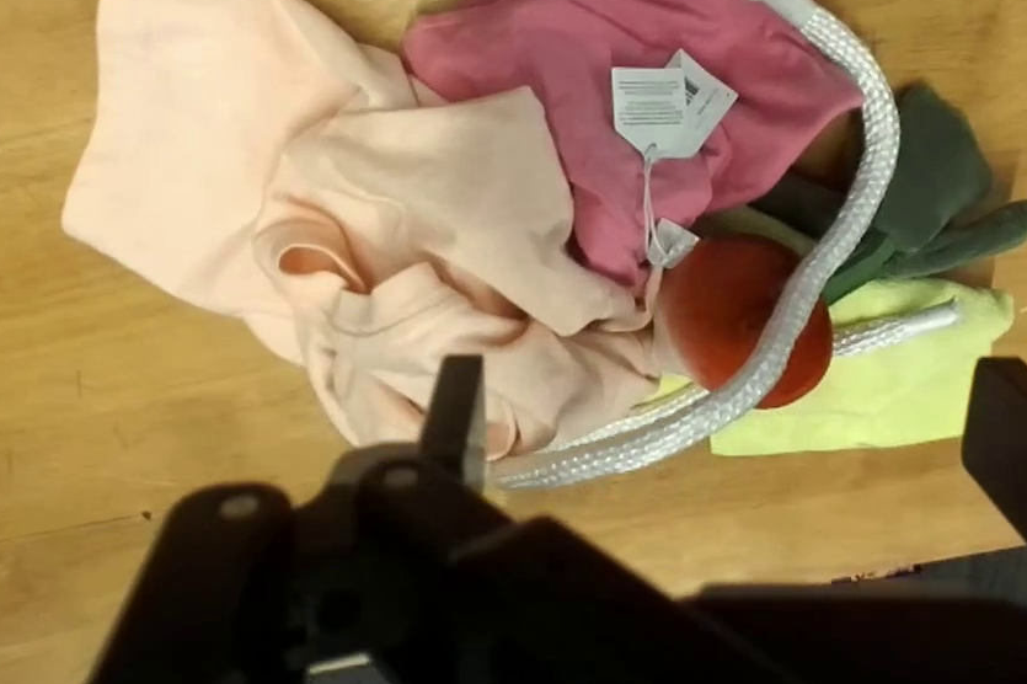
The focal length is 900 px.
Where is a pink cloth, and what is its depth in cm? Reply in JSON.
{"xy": [340, 212], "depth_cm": 39.7}
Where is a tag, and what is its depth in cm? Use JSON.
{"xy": [646, 89], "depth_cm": 37.2}
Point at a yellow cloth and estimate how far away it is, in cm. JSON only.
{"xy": [886, 402], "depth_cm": 44.2}
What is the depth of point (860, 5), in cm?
40.5
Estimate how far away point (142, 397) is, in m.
0.480
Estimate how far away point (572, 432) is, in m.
0.389
